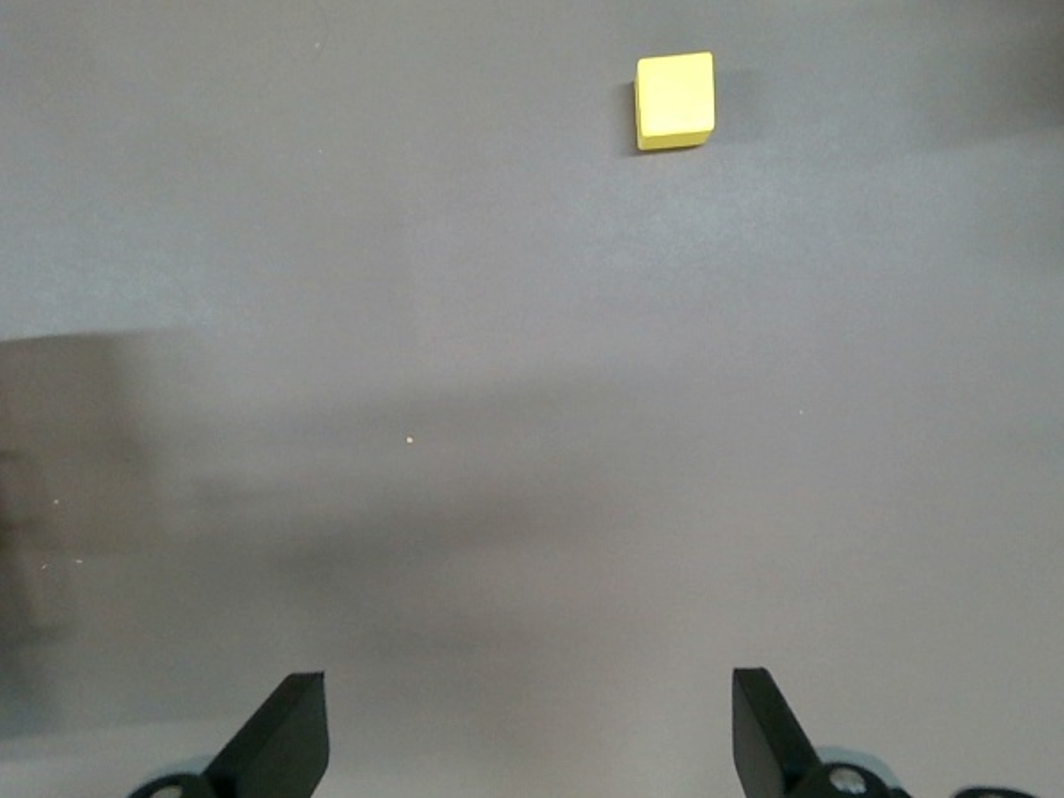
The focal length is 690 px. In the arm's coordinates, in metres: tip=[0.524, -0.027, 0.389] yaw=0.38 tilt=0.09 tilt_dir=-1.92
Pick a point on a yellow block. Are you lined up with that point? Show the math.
Yellow block: pixel (672, 84)
Going straight down, the gripper lands at: (588, 415)
Offset right in the picture ≈ 0.059 m
Offset up in the picture ≈ 0.229 m
Picture right, in the arm's axes = (cos(yaw), sin(yaw)) = (cos(0.38), sin(0.38)) = (0.929, 0.371)
Picture up, in the arm's axes = (-sin(yaw), cos(yaw)) = (-0.371, 0.929)
Move = offset right · picture right + offset up · picture up = 0.059 · (0.929, 0.371) + 0.229 · (-0.371, 0.929) = (-0.030, 0.235) m
New position = tip + move = (0.524, -0.027) + (-0.030, 0.235) = (0.494, 0.208) m
Distance to move = √((-0.030)² + 0.235²) = 0.237 m
Lined up (within 0.02 m)? 0.237 ≥ 0.02, so no
